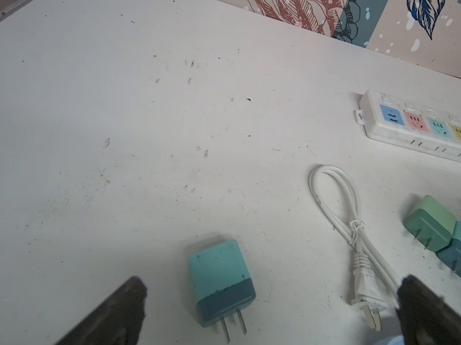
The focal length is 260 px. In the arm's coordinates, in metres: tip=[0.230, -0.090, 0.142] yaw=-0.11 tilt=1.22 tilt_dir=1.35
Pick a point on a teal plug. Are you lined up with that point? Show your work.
Teal plug: at (218, 272)
Spot straight below the gripper: (214, 342)
Offset right in the picture ≈ -0.005 m
Offset up in the picture ≈ 0.038 m
Picture right, in the arm's axes = (cos(yaw), sin(yaw)) = (cos(-0.11), sin(-0.11)) = (0.994, -0.110)
Picture up, in the arm's axes = (-sin(yaw), cos(yaw)) = (0.110, 0.994)
Move = offset right × picture right + offset up × picture up = -0.005 × (0.994, -0.110) + 0.038 × (0.110, 0.994) = (-0.001, 0.038) m
Target = tip + move = (0.230, -0.090) + (-0.001, 0.038) = (0.229, -0.052) m
Length of the move = √((-0.001)² + 0.038²) = 0.038 m
Lined up (within 0.02 m)? 0.038 ≥ 0.02, so no
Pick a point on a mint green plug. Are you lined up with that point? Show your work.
Mint green plug: at (429, 221)
Spot straight below the gripper: (214, 342)
Offset right in the picture ≈ 0.218 m
Offset up in the picture ≈ 0.102 m
Picture right, in the arm's axes = (cos(yaw), sin(yaw)) = (cos(-0.11), sin(-0.11)) = (0.994, -0.110)
Picture up, in the arm's axes = (-sin(yaw), cos(yaw)) = (0.110, 0.994)
Move = offset right × picture right + offset up × picture up = 0.218 × (0.994, -0.110) + 0.102 × (0.110, 0.994) = (0.228, 0.077) m
Target = tip + move = (0.230, -0.090) + (0.228, 0.077) = (0.458, -0.013) m
Length of the move = √(0.228² + 0.077²) = 0.241 m
Lined up (within 0.02 m)? 0.241 ≥ 0.02, so no
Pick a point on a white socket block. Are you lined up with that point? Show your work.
White socket block: at (401, 122)
Spot straight below the gripper: (214, 342)
Offset right in the picture ≈ 0.237 m
Offset up in the picture ≈ 0.248 m
Picture right, in the arm's axes = (cos(yaw), sin(yaw)) = (cos(-0.11), sin(-0.11)) = (0.994, -0.110)
Picture up, in the arm's axes = (-sin(yaw), cos(yaw)) = (0.110, 0.994)
Move = offset right × picture right + offset up × picture up = 0.237 × (0.994, -0.110) + 0.248 × (0.110, 0.994) = (0.263, 0.220) m
Target = tip + move = (0.230, -0.090) + (0.263, 0.220) = (0.493, 0.130) m
Length of the move = √(0.263² + 0.220²) = 0.343 m
Lined up (within 0.02 m)? 0.343 ≥ 0.02, so no
